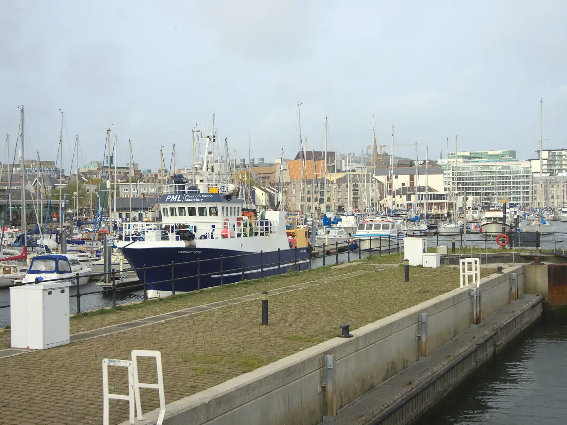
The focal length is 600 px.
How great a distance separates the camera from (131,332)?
12873 millimetres

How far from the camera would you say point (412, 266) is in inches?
1047

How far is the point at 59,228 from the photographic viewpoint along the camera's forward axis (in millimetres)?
68090

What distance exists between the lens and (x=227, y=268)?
29.5 metres

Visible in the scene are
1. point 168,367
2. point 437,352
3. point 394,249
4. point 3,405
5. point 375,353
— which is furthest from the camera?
point 394,249

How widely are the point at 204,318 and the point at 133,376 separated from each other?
25.1 ft

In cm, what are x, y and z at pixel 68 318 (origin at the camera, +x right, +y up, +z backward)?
(-420, -207, -1184)

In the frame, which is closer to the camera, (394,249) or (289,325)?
(289,325)

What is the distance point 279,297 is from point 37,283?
8091mm

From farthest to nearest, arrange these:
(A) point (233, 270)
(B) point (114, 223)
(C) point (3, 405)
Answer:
(B) point (114, 223) > (A) point (233, 270) > (C) point (3, 405)

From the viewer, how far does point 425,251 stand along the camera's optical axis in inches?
1127

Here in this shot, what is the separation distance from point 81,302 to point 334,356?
28.8 m

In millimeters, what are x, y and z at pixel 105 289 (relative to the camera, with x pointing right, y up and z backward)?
(-11371, -4932, -38711)

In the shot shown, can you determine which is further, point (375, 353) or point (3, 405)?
point (375, 353)

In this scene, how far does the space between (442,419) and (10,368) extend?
30.8 feet

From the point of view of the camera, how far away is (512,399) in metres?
15.6

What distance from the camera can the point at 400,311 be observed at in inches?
589

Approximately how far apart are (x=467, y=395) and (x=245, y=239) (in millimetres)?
17148

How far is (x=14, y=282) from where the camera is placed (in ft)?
128

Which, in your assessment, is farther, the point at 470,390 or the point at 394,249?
the point at 394,249

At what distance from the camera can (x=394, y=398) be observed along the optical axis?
38.1 feet

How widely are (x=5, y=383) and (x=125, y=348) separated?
8.20 feet

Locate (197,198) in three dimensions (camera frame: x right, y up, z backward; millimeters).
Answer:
(-4537, 718, -31759)
